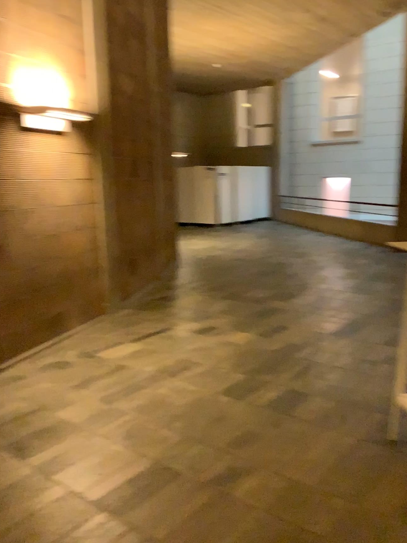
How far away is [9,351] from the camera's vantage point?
431cm

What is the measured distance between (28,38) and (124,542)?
155 inches

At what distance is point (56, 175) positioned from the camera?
4721 millimetres

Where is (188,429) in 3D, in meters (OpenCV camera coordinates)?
(-0.09, 0.99, 3.13)

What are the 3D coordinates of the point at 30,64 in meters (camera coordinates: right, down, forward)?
(-1.47, -1.76, 4.32)

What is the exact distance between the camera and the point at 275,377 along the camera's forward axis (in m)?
3.90

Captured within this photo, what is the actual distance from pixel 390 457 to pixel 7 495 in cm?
204

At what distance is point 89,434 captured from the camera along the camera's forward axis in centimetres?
312

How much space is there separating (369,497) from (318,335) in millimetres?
2500

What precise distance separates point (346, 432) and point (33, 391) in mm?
2262

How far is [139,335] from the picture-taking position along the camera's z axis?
497 centimetres

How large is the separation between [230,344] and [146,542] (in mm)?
2598

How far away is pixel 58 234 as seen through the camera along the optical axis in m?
4.78

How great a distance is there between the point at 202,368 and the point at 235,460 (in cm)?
139

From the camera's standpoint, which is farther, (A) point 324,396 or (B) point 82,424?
(A) point 324,396

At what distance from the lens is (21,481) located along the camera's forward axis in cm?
265

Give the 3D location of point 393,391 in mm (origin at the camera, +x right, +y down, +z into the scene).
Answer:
(1269, 805, 3331)

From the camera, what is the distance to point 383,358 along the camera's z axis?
14.0 feet

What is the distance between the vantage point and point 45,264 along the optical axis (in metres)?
4.63
